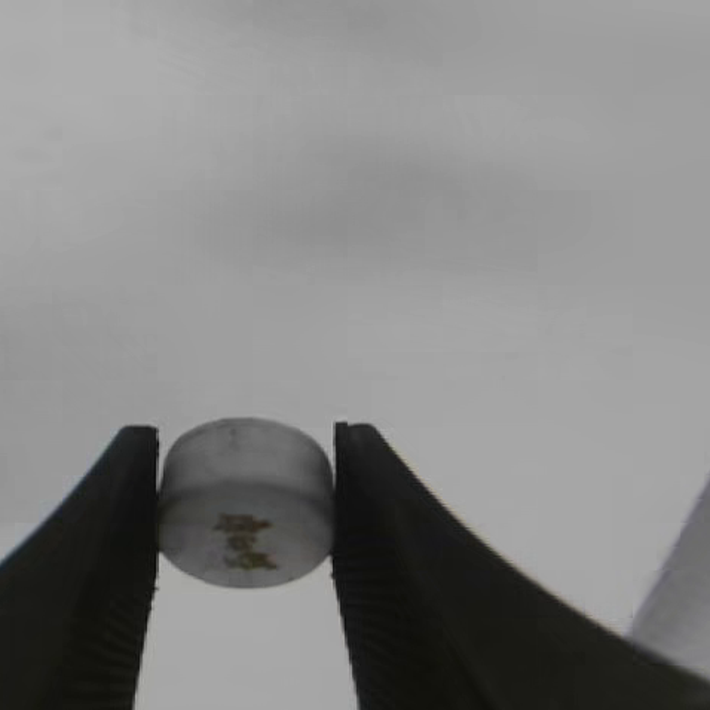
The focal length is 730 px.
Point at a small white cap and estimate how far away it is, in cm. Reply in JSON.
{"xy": [247, 502], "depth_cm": 10.8}
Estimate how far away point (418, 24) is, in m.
0.271
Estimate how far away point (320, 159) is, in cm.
28.7
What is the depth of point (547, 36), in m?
0.283
